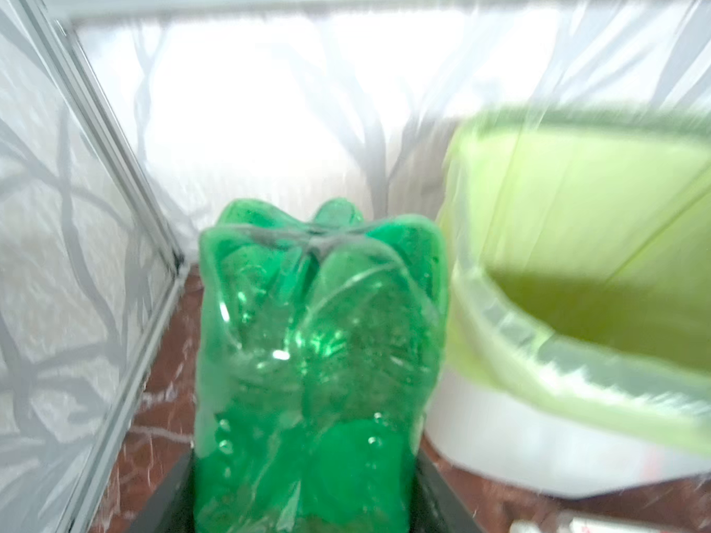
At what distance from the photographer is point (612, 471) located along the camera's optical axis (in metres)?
0.337

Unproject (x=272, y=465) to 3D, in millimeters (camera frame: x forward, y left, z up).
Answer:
(62, 15, -34)

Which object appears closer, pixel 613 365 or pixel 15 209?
pixel 613 365

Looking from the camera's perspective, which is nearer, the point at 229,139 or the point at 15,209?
the point at 15,209

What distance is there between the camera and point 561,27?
0.403 meters

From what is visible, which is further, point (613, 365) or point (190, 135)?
point (190, 135)

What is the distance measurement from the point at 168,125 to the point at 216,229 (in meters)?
0.490

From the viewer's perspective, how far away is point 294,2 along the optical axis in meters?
0.360

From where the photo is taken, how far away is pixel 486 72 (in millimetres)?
434

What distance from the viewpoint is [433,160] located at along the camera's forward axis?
51.6 cm

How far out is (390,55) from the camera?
0.414 metres

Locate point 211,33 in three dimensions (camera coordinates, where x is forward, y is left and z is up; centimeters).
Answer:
(38.4, 16.6, 24.9)

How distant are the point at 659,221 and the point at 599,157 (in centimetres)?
8.9

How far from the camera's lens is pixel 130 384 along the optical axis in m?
0.495

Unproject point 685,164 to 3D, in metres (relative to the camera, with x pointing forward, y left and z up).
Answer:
(0.352, -0.279, 0.082)

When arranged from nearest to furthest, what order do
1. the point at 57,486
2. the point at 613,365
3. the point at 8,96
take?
the point at 613,365 → the point at 8,96 → the point at 57,486

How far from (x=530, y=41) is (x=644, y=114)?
0.459 ft

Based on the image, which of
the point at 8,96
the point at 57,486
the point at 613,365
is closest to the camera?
the point at 613,365

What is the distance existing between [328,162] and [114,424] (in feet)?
1.591

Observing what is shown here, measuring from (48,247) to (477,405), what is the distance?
0.501m

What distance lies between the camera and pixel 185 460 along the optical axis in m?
0.067

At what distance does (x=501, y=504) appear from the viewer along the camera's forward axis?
41.6 cm

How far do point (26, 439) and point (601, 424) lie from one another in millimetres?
547
